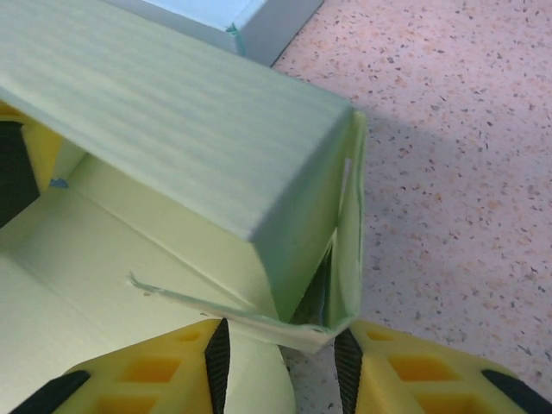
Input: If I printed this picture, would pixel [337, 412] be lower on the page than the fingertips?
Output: yes
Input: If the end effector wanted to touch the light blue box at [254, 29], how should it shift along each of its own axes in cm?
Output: left by 1.4 / up by 7.9 / forward by 12.4
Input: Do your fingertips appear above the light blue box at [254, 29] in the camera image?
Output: no
